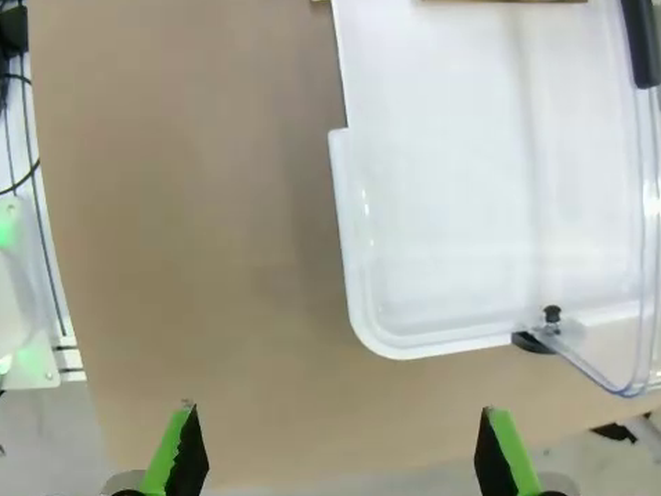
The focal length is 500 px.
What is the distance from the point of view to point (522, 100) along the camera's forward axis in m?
0.371

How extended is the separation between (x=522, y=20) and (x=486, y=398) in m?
0.329

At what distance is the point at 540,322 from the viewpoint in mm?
376

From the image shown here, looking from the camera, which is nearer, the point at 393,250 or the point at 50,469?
the point at 393,250

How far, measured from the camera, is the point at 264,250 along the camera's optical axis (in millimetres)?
392

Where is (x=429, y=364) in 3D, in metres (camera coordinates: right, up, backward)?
(0.085, -0.099, -0.416)

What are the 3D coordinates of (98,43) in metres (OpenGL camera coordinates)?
(-0.187, 0.170, -0.357)

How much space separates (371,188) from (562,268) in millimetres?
175

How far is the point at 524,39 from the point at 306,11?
17.5cm

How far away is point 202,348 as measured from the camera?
0.405 metres

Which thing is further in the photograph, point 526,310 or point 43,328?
point 43,328

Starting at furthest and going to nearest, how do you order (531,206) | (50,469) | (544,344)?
(50,469), (531,206), (544,344)

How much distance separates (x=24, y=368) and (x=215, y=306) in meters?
0.338

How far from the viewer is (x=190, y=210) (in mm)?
384

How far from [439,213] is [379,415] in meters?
0.183

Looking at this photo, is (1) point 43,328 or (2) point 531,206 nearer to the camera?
(2) point 531,206

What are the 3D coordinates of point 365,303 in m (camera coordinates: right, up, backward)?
(0.027, -0.042, -0.379)

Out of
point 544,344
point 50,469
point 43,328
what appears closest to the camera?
point 544,344

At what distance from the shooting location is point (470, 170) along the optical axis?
38.0 centimetres

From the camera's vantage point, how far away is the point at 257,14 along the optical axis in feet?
1.180

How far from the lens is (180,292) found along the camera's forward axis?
396mm

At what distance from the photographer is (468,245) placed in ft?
1.276

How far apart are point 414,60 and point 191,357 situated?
0.301 metres
